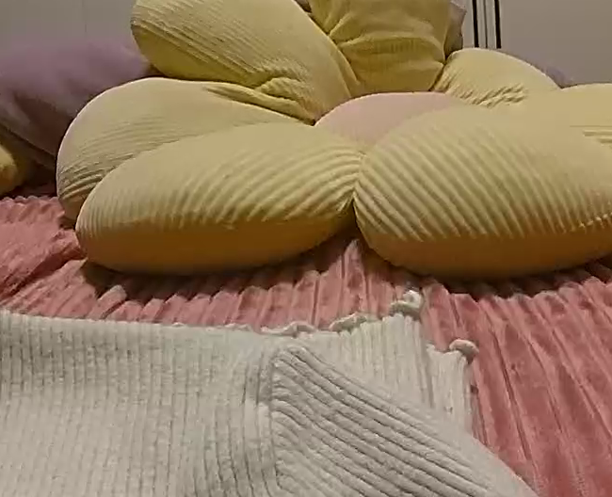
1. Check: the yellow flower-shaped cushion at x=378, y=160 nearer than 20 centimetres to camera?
nope
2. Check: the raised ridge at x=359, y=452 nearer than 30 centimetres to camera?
yep
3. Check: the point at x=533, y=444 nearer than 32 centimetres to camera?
yep
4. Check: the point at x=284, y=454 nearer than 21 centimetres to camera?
yep
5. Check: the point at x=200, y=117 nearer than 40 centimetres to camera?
nope
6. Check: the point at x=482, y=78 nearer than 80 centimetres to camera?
yep
